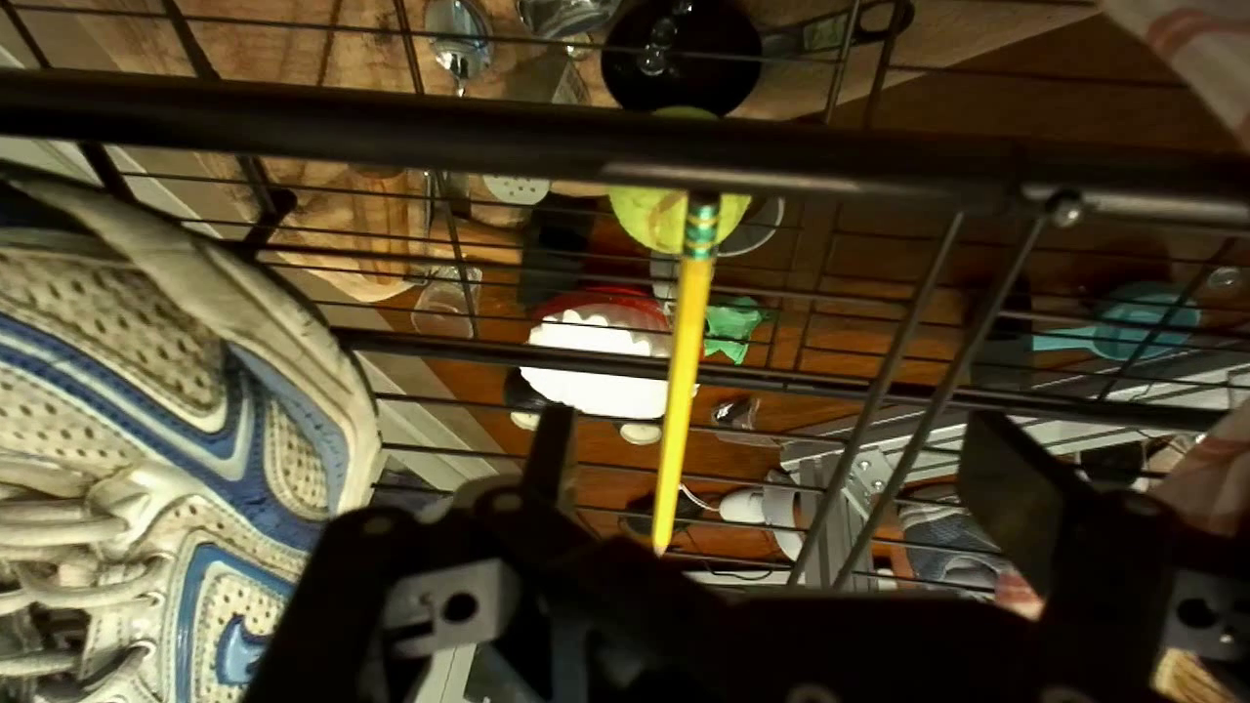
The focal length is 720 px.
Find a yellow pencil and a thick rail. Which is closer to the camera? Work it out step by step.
Yellow pencil: pixel (686, 341), depth ≈ 18.1 cm
Thick rail: pixel (489, 136), depth ≈ 14.0 cm
Depths: 14.0 < 18.1
Closer: thick rail
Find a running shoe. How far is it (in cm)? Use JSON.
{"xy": [175, 438], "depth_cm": 15.0}
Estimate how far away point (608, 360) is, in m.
0.48
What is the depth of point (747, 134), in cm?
13.9
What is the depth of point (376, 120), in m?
0.14
